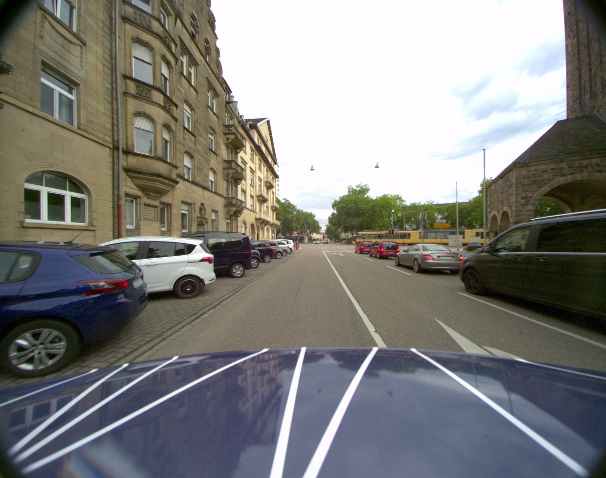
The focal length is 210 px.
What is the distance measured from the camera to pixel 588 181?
1397 cm

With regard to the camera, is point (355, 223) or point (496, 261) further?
point (355, 223)

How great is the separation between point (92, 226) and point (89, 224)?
0.39 ft

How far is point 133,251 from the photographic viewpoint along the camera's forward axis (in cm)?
485

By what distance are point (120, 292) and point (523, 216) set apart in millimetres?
22483

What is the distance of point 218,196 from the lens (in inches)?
778

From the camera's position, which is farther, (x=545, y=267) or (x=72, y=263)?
(x=545, y=267)

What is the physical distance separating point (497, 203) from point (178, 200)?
26417 mm

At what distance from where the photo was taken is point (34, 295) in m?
2.35

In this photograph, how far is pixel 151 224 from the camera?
11.8 metres

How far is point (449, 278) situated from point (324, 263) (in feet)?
24.7

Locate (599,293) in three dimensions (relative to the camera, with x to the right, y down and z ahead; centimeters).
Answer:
(422, 74, 305)

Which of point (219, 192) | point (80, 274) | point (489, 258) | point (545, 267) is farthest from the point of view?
point (219, 192)

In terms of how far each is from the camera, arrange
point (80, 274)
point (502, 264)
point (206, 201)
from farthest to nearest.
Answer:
1. point (206, 201)
2. point (502, 264)
3. point (80, 274)

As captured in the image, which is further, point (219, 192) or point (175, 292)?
point (219, 192)

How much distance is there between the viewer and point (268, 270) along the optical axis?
11817 millimetres

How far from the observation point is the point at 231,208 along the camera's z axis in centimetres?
2110

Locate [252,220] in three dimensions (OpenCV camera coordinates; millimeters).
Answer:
(-7288, -2921, 29819)

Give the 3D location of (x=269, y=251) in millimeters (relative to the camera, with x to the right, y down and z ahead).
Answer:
(-2325, 669, 14402)

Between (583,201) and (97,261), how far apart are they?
29.0m

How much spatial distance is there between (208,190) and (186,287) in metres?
14.5

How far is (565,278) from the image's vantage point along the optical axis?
351 centimetres

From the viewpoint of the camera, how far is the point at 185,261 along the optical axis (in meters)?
5.47
